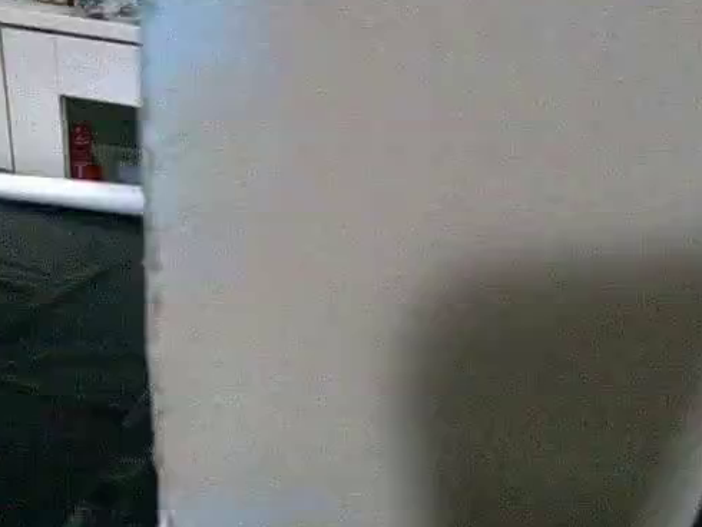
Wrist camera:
**Question:** Distance of the spot at (80,131) from the lens (centimetres)? No need to be exact.
**Answer:** 63

**Question:** How far into the scene is the spot at (129,63), counting from the camera (centimetres)? No need to be exact.
**Answer:** 58

**Question:** What depth would a depth sensor at the camera report for the spot at (121,45) (centimetres)? No need to be exact.
**Answer:** 58

**Question:** Tell me how far into the scene the spot at (129,103) sits, measured from the camera. (Unit: centimetres) No need to be exact.
**Answer:** 60

